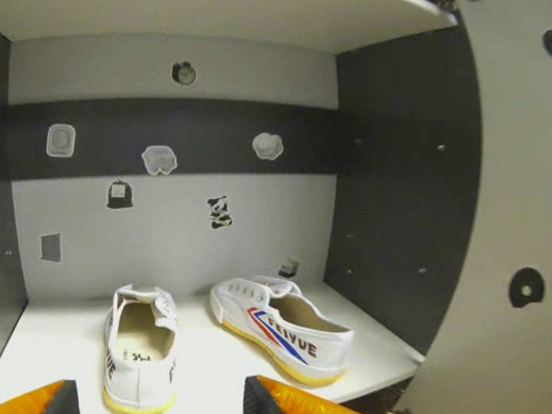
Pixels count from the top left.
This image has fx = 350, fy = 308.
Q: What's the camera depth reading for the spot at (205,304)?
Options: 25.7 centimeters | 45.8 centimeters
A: 45.8 centimeters
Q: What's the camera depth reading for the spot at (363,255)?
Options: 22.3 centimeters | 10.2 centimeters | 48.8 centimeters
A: 48.8 centimeters
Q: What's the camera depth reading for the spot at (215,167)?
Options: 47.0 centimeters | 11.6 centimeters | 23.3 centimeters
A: 47.0 centimeters
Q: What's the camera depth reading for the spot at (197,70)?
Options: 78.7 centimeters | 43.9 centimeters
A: 43.9 centimeters
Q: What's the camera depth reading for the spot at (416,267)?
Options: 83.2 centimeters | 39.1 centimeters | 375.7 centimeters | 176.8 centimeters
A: 39.1 centimeters
